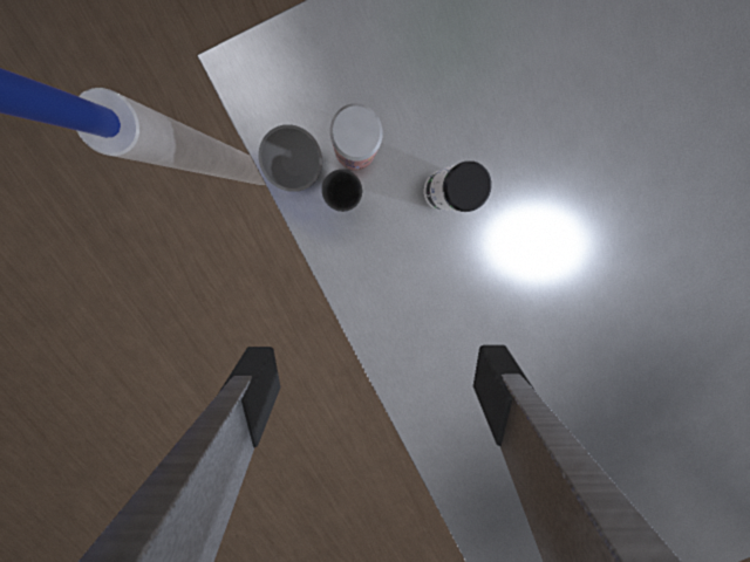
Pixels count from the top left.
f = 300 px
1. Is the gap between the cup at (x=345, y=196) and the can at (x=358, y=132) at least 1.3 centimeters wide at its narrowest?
no
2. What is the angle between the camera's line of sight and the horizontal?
75 degrees
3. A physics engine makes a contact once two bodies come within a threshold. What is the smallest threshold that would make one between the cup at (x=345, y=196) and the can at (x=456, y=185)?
10.7 centimeters
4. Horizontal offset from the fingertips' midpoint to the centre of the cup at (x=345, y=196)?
7.1 centimeters
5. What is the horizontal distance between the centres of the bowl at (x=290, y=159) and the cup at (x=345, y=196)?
9.0 centimeters
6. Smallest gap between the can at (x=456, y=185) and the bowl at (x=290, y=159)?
16.9 centimeters
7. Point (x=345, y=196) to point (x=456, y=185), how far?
19.1 centimeters
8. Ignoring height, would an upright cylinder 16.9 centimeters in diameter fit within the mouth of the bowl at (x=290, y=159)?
no
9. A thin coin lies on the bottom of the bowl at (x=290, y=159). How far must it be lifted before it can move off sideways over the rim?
3.4 centimeters
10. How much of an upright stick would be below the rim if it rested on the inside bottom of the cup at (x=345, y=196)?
7.2 centimeters
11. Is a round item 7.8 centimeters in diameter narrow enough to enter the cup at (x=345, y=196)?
no
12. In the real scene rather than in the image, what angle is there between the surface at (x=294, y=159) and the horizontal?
0 degrees
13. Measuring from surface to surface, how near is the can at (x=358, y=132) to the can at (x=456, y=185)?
9.5 centimeters
